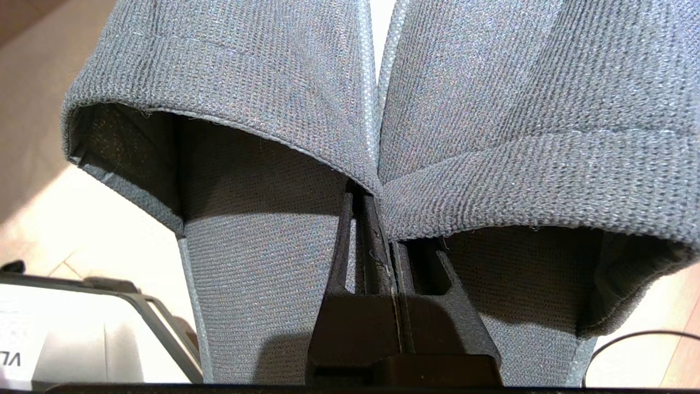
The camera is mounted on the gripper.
depth from camera for the spot at [4, 301]
a. 63.5cm
b. 36.1cm
c. 20.5cm
b
For this image, determine the depth of the spot at [62, 192].
a. 108.6cm
b. 62.6cm
c. 36.1cm
b
depth check: the spot at [73, 277] beyond the spot at [91, 305]?
a. No
b. Yes
b
Please report the distance between the lens and the spot at [29, 40].
a. 67.7cm
b. 127.1cm
a
